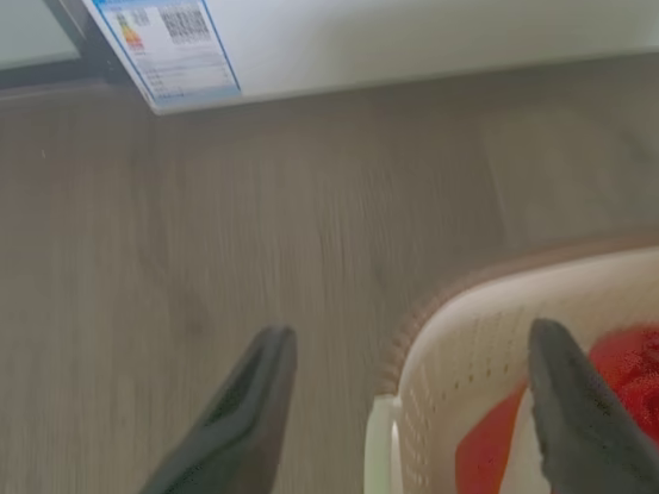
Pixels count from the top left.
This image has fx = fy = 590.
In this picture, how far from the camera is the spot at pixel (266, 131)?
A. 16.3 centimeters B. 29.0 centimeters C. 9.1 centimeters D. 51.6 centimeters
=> D.
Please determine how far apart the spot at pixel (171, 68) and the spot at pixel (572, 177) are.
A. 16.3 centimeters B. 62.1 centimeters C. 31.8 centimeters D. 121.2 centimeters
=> C.
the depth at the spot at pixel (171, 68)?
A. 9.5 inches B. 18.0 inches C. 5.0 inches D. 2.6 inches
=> B.
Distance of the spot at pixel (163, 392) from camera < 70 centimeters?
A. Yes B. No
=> A.
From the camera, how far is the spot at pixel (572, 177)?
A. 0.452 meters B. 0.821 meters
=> A.
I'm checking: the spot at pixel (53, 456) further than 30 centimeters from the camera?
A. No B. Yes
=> B.
